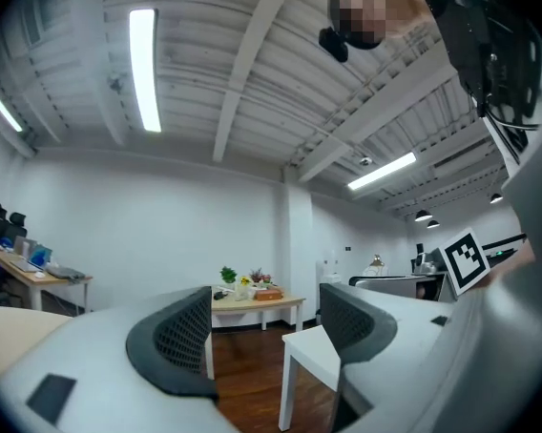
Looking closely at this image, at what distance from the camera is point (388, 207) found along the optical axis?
14.759 ft

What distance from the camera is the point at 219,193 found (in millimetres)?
2311

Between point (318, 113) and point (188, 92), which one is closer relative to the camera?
point (188, 92)

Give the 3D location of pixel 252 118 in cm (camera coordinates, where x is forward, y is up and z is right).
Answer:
(184.1, 142.7, -26.3)

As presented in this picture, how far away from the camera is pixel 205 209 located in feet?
7.043

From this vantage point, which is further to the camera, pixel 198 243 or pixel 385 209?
pixel 385 209

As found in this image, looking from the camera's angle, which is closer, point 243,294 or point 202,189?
point 243,294

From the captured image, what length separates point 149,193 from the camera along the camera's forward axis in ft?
5.819

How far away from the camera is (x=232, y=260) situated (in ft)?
7.089

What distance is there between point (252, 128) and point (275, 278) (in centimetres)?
253.7

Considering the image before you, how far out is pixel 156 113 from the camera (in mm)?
982

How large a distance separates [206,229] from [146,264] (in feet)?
3.367

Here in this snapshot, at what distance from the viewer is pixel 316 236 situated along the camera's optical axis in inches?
122.93

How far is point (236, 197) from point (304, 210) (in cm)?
133.3

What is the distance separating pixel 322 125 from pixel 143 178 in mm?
2905

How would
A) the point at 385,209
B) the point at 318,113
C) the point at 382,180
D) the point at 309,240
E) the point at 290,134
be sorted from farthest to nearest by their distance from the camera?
the point at 385,209 > the point at 382,180 > the point at 309,240 > the point at 290,134 > the point at 318,113

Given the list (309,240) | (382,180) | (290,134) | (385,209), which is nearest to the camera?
(290,134)

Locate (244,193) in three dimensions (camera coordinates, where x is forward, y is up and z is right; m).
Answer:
(2.526, 0.420, -0.470)

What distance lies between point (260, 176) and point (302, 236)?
1.358m

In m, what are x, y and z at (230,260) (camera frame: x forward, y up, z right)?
(2.148, -0.697, -0.631)

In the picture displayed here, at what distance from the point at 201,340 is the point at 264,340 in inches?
90.82

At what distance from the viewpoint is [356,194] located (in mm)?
3808

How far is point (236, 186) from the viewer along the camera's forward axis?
8.127 feet
